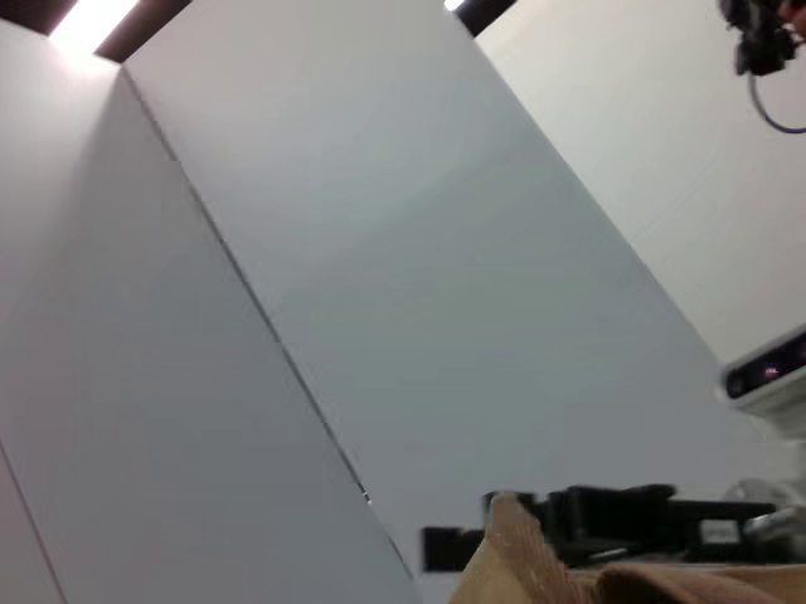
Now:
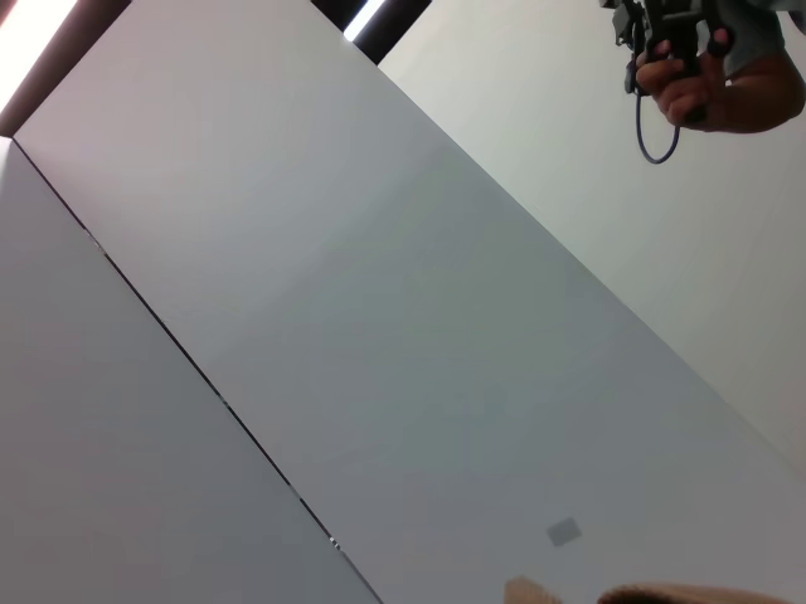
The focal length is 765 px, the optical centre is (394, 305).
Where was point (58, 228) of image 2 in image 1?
[152, 159]
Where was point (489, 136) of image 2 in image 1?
[575, 125]
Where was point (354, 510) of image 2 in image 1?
[387, 465]
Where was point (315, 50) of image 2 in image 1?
[417, 21]
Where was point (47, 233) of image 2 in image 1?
[142, 162]
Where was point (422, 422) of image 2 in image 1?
[464, 394]
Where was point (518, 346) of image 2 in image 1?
[568, 337]
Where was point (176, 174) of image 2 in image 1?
[268, 123]
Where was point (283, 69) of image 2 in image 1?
[384, 35]
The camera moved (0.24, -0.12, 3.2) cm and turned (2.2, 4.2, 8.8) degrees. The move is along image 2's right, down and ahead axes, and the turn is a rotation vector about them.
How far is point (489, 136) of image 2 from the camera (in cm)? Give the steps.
Match in image 1: (575, 125)
Lens distortion: small
With the camera's turn undone = (575, 125) rotated by (-2.2, -4.2, -8.8) degrees = (489, 137)
Parallax in y = 137 − 136 = 1 px, too small to triangulate
Depth ≈ 177.3 cm
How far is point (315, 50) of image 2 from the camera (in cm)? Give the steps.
Match in image 1: (417, 21)
Lens distortion: small
With the camera's turn undone = (417, 21) rotated by (-2.2, -4.2, -8.8) degrees = (320, 57)
Parallax in y = 57 − 50 = 7 px, too small to triangulate
Depth ≈ 92.3 cm
